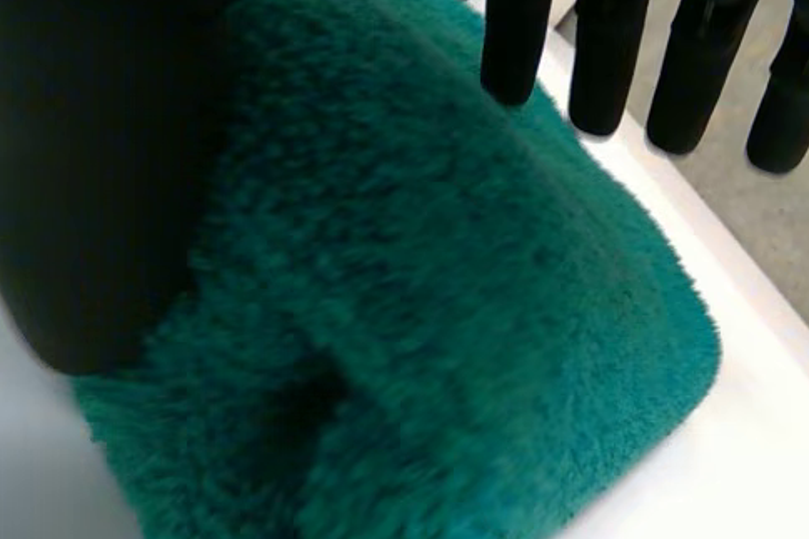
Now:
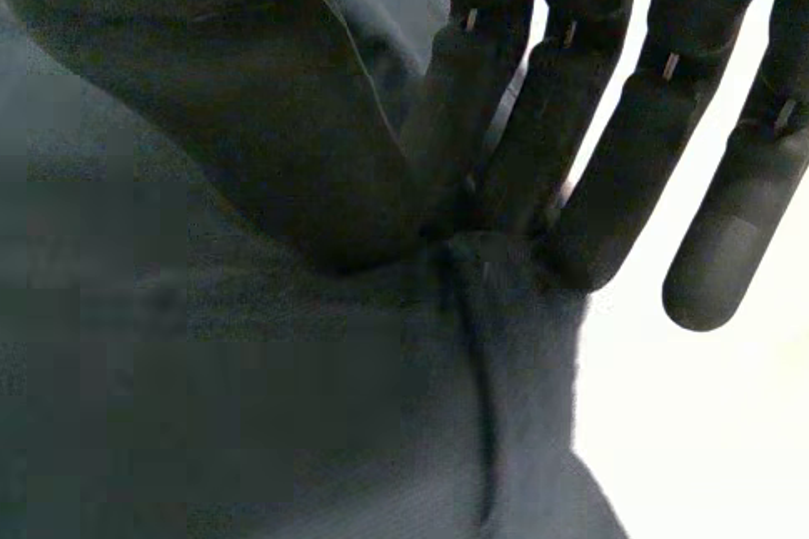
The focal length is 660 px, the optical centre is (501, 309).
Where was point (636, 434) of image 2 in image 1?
[789, 386]
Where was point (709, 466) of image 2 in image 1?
out of view
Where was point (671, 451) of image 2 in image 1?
out of view
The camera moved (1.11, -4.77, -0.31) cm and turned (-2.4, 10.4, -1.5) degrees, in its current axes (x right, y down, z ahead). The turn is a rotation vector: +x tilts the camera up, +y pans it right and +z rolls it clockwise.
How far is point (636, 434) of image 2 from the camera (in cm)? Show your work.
Same point in image 1: (789, 386)
Lens distortion: small
Corrected for the turn = (789, 386) rotated by (2.4, -10.4, 1.5) degrees = (653, 360)
Parallax in y = 360 - 434 = -74 px
Pixels from centre = 360 - 309 = 51 px
Depth = (focal length * move down - pixels from centre * move ahead) / parallax = (660 * (-4.77) - 51 * (-0.31)) / (-74) = (-3148.2 - (-15.81)) / (-74) = -3132.39 / (-74) = 42.3 cm
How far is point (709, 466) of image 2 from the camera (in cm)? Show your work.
Same point in image 1: out of view, so can't triangulate
Depth by eye ~ 51.8 cm
